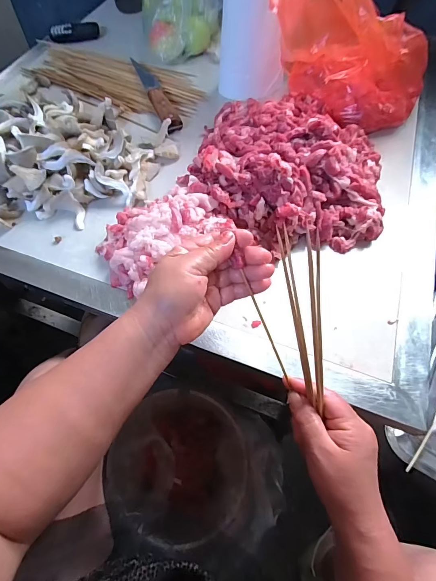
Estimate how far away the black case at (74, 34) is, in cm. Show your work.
Edges: (48, 35), (100, 31)
Physical span across the line of sight ≈ 11.8 cm
Span in pixels = sqrt((100 - 48)^2 + (35 - 31)^2) = 52 px
Focal length ≈ 320 px
Depth = focal length * physical span / span in pixels = 320 * 11.8 / 52 = 72.6 cm
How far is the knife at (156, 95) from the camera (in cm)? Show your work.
Edges: (131, 57), (176, 131)
Physical span across the line of sight ≈ 16.4 cm
Span in pixels = sqrt((176 - 131)^2 + (131 - 57)^2) = 87 px
Depth = focal length * physical span / span in pixels = 320 * 16.4 / 87 = 60.3 cm
